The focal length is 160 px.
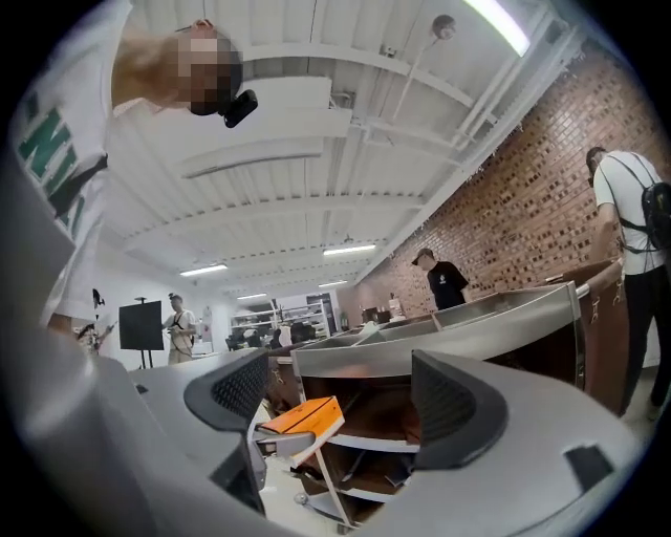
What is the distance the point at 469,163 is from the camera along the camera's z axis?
1.470 metres

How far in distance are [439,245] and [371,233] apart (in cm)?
168.4

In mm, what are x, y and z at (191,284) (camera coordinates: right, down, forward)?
(-4171, 460, 3574)

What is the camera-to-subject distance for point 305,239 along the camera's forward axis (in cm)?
345.5

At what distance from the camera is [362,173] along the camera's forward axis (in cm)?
198.8

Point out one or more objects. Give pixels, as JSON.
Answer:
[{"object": "orange box", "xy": [305, 416]}]

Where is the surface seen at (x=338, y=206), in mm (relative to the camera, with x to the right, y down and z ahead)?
(12, -947, 2300)

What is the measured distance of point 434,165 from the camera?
1900 millimetres

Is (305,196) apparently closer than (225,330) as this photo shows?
Yes

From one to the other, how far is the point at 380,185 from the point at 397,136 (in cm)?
84.0

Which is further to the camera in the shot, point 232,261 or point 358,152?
point 232,261

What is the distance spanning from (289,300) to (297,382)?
13.609ft

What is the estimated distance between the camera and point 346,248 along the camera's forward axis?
3.300 metres

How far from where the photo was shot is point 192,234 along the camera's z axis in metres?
2.261

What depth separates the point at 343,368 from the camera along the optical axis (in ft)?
1.175

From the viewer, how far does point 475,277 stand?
1827 millimetres

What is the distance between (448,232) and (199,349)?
5.389m

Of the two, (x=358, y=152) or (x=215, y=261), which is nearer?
(x=358, y=152)
